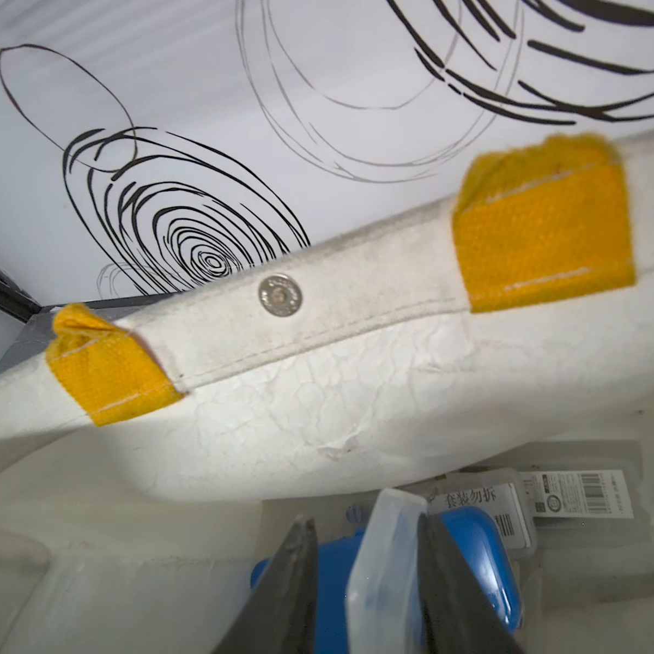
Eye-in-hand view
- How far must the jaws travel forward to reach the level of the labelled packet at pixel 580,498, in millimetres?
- 86 mm forward.
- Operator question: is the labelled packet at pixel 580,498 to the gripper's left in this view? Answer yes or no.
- no
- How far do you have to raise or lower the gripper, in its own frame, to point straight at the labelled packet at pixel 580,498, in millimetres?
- 91 mm down.
